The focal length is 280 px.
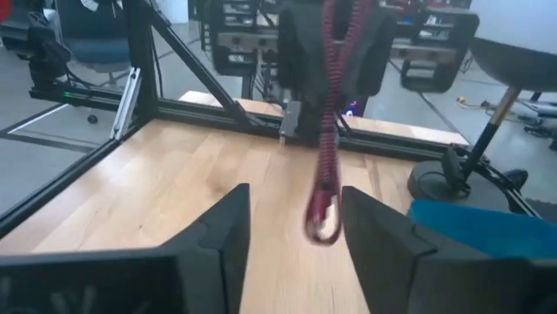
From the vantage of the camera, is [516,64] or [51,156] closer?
[516,64]

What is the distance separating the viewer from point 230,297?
0.07 meters

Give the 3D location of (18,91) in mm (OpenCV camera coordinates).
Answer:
(-2322, -564, 2503)

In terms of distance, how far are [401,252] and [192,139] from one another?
550 millimetres

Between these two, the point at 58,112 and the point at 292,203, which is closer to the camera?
the point at 292,203

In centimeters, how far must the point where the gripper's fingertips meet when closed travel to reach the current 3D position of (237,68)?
15.4

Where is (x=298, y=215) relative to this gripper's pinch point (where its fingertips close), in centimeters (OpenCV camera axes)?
(2.0, 7.2, 31.5)

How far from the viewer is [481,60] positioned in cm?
37.7

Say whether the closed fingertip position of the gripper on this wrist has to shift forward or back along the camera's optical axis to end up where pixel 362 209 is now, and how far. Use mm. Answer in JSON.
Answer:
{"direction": "back", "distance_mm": 23}

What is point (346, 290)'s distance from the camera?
0.33 metres

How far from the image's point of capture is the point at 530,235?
1.230ft

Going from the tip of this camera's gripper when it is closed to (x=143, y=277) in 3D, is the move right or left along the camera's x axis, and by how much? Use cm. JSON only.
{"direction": "left", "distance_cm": 2.7}

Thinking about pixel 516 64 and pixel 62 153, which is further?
pixel 62 153

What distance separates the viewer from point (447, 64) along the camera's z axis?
0.665 ft

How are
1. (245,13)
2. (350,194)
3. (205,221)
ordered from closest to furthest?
(205,221)
(350,194)
(245,13)

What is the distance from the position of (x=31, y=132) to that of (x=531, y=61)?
2.67m

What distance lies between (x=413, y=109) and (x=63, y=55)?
322.3 cm

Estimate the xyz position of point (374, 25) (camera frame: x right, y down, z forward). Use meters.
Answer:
(0.060, -0.081, 0.177)

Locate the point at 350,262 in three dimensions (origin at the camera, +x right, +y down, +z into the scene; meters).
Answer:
(0.092, 0.137, 0.360)

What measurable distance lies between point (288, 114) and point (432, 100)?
11.114 feet

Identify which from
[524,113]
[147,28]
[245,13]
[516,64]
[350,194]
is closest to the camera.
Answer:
[350,194]

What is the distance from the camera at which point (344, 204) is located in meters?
0.10

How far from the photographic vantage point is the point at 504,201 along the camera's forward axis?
468 millimetres

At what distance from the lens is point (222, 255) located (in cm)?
6.2

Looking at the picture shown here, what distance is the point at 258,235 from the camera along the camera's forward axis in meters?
0.38

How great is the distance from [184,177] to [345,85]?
382 millimetres

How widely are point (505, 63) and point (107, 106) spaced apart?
73.6 centimetres
